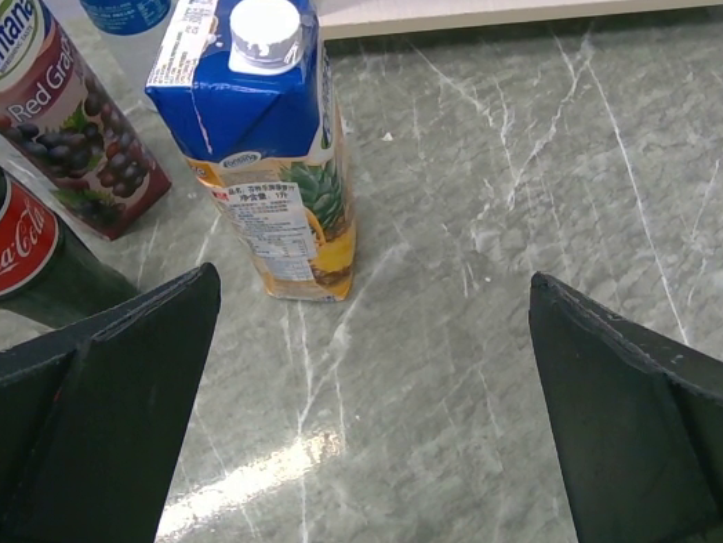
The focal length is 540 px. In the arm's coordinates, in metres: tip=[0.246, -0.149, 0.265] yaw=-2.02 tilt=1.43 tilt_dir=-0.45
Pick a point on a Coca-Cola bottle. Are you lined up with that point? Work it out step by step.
Coca-Cola bottle: at (24, 263)
Going straight down, the gripper lands at: (377, 439)
Error right in the image ≈ -0.184 m
Error up in the image ≈ 0.060 m
Image right, in the arm's axes = (cos(yaw), sin(yaw)) = (cos(-2.02), sin(-2.02)) = (-0.434, -0.901)
Image up, in the arm's axes = (-sin(yaw), cos(yaw)) = (0.901, -0.434)
Move = error right × image right + error up × image up = -0.184 × (-0.434, -0.901) + 0.060 × (0.901, -0.434) = (0.134, 0.140) m
Goal = tip + move = (0.246, -0.149) + (0.134, 0.140) = (0.380, -0.009) m
Length of the move = √(0.134² + 0.140²) = 0.194 m
Lined up (within 0.02 m)? 0.194 ≥ 0.02, so no
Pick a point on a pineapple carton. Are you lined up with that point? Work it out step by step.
Pineapple carton: at (240, 76)
Going straight down, the gripper lands at: (377, 439)
Error right in the image ≈ -0.058 m
Error up in the image ≈ 0.102 m
Image right, in the arm's axes = (cos(yaw), sin(yaw)) = (cos(-2.02), sin(-2.02)) = (-0.434, -0.901)
Image up, in the arm's axes = (-sin(yaw), cos(yaw)) = (0.901, -0.434)
Move = error right × image right + error up × image up = -0.058 × (-0.434, -0.901) + 0.102 × (0.901, -0.434) = (0.117, 0.008) m
Goal = tip + move = (0.246, -0.149) + (0.117, 0.008) = (0.363, -0.141) m
Length of the move = √(0.117² + 0.008²) = 0.117 m
Lined up (within 0.02 m)? 0.117 ≥ 0.02, so no
